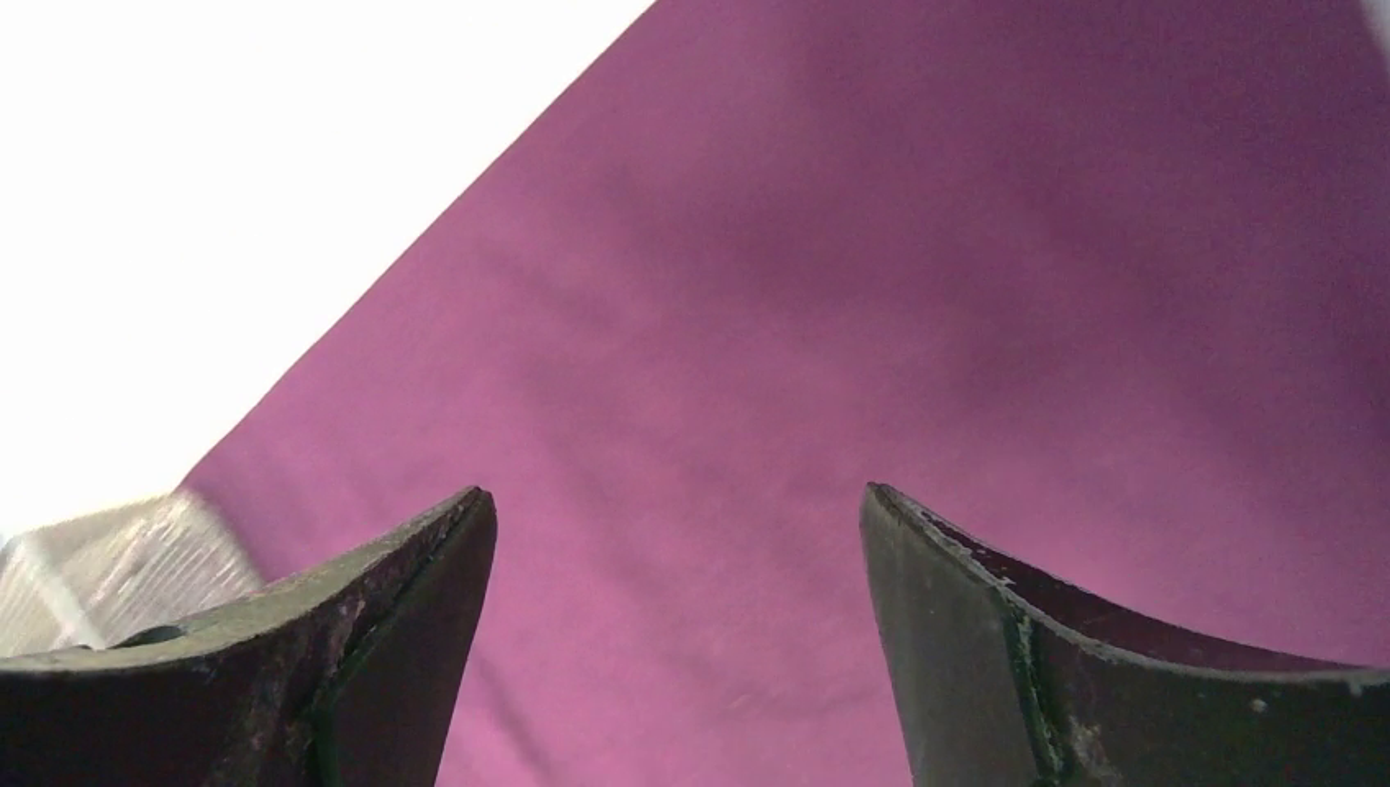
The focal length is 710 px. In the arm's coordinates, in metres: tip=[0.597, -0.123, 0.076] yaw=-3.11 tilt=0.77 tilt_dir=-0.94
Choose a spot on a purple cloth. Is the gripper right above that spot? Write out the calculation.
Purple cloth: at (948, 246)
Going straight down, the gripper lands at: (762, 437)
Error right in the picture ≈ 0.044 m
Error up in the picture ≈ 0.052 m
Picture right, in the arm's axes = (cos(yaw), sin(yaw)) = (cos(-3.11), sin(-3.11)) = (-1.000, -0.032)
Picture up, in the arm's axes = (-sin(yaw), cos(yaw)) = (0.032, -1.000)
Move = error right · picture right + error up · picture up = 0.044 · (-1.000, -0.032) + 0.052 · (0.032, -1.000) = (-0.042, -0.053) m
Goal = tip + move = (0.597, -0.123) + (-0.042, -0.053) = (0.555, -0.176) m
Distance to move = √((-0.042)² + (-0.053)²) = 0.068 m
Lined up (within 0.02 m)? 0.068 ≥ 0.02, so no
